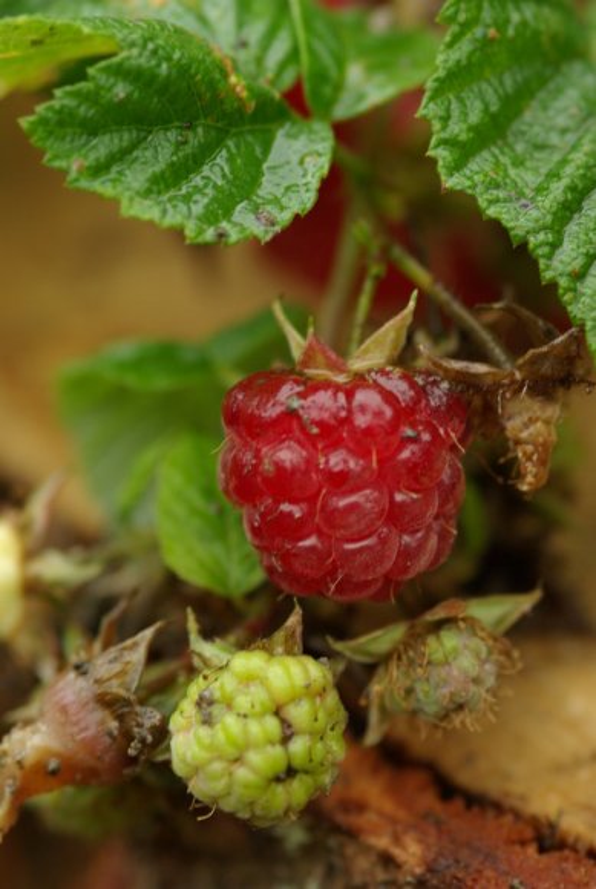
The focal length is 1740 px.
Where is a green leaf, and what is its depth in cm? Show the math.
Location: (184, 140)
Edges: (55, 94), (316, 186)
Span in the image = sqrt((316 - 55)^2 + (186 - 94)^2) = 277 px
True span ≈ 2.1 cm
Depth = focal length * true span / span in the image = 1740 * 2.1 / 277 = 13.2 cm
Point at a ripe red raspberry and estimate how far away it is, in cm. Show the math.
Location: (347, 477)
Edges: (227, 446), (457, 508)
Span in the image = sqrt((457 - 227)^2 + (508 - 446)^2) = 238 px
True span ≈ 1.7 cm
Depth = focal length * true span / span in the image = 1740 * 1.7 / 238 = 12.4 cm
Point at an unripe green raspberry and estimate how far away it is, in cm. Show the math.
Location: (259, 734)
Edges: (186, 782), (334, 687)
Span in the image = sqrt((334 - 186)^2 + (782 - 687)^2) = 176 px
True span ≈ 1.2 cm
Depth = focal length * true span / span in the image = 1740 * 1.2 / 176 = 11.9 cm
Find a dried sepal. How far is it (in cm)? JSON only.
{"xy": [523, 399], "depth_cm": 12.7}
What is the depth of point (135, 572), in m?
0.159
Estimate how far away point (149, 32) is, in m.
0.132
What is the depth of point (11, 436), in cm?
19.6
